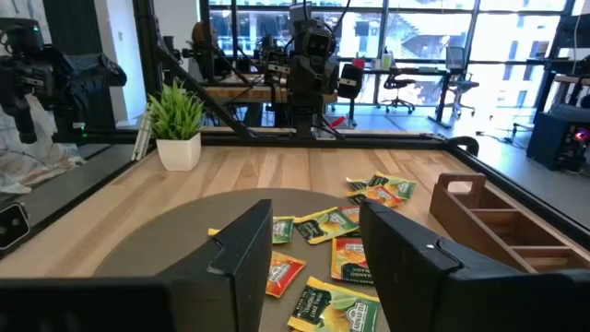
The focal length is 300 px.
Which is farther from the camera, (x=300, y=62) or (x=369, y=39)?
(x=369, y=39)

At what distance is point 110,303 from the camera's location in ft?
0.110

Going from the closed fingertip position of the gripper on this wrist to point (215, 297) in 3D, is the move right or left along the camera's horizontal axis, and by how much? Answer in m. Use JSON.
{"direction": "left", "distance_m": 0.023}

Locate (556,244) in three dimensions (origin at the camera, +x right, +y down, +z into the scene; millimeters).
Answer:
(291, 88, 328)

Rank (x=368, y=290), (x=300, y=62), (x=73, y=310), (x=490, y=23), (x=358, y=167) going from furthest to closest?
1. (x=490, y=23)
2. (x=358, y=167)
3. (x=300, y=62)
4. (x=368, y=290)
5. (x=73, y=310)

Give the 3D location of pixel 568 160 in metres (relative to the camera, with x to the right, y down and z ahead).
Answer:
(2.707, -0.042, 2.922)

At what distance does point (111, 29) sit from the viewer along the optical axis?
307.0 cm

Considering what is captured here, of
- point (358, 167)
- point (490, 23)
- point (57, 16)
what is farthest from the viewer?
point (490, 23)

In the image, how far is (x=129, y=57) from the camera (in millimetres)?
3375

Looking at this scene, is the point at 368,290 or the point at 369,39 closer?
the point at 368,290

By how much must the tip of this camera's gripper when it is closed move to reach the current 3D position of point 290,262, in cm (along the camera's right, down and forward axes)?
(-1.3, 9.2, 23.3)

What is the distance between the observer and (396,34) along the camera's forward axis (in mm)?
3975

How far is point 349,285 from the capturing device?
31.4 cm

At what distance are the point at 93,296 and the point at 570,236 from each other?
551 mm

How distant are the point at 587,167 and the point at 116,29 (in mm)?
4967

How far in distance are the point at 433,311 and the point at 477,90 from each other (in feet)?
15.783

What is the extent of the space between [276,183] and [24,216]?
0.359 metres

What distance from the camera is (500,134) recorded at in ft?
12.464

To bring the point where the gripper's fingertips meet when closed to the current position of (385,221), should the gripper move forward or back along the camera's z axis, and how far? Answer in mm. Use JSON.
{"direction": "back", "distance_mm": 23}

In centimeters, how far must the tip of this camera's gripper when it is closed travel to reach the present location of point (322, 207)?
36.5

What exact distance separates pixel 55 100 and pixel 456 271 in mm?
919

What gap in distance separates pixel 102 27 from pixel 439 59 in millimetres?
4040

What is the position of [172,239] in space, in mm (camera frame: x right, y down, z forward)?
(-154, 95, 384)

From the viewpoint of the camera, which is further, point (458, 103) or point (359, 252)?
point (458, 103)

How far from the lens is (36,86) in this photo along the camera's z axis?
2.207ft

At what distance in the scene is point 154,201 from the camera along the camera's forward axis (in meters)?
0.480

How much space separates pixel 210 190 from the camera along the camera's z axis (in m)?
0.518
